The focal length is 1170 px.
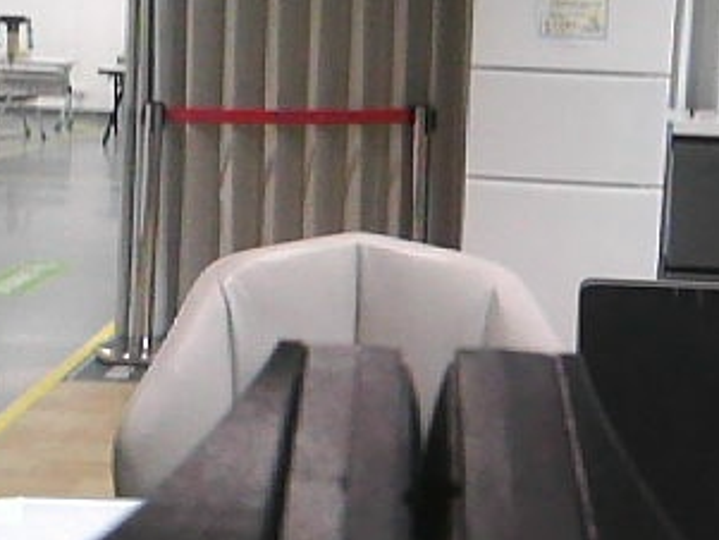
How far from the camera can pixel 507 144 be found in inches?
135.54

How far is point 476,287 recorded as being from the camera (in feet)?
4.183

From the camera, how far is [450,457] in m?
0.098

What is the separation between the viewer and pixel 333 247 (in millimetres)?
1302

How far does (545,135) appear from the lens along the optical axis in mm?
3419

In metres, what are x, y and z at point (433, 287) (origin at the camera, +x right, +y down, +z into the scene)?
(0.081, 0.019, 1.283)

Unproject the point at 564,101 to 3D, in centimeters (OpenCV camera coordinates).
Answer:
(60.4, -49.4, 339.1)

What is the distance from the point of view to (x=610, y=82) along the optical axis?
11.027 feet

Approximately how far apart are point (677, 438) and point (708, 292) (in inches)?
4.38

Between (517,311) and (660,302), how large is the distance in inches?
14.94

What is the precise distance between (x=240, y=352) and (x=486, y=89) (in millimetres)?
2321

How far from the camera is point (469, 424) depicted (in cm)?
10.1

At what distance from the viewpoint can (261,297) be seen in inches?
49.43

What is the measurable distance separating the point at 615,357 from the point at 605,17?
2.614 m

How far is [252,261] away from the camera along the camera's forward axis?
4.175 ft

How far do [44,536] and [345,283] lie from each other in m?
0.465

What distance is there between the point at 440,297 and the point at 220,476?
3.901 feet

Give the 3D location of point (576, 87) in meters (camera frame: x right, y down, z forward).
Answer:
(0.638, -0.535, 3.377)
